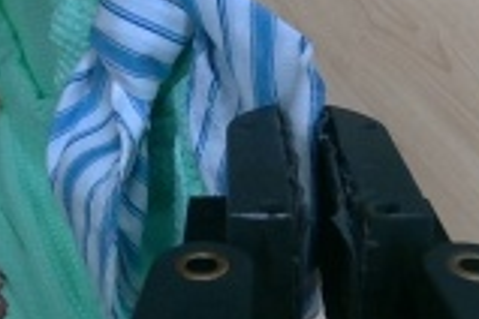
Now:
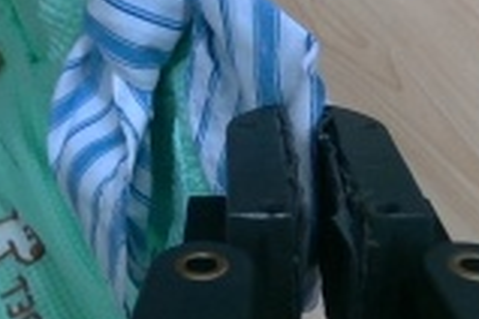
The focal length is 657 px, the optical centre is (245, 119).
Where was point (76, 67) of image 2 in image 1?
moved
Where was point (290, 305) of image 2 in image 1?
on the gripper
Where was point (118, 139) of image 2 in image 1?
moved
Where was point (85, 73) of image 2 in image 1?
moved
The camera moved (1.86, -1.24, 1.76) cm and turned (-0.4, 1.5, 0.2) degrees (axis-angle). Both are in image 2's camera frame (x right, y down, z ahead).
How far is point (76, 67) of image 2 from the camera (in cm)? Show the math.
Same point in image 1: it moved, so can't triangulate
Depth: about 11.2 cm
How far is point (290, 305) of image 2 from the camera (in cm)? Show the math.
Same point in image 1: it moves with the camera, so can't triangulate
Depth: about 7.5 cm
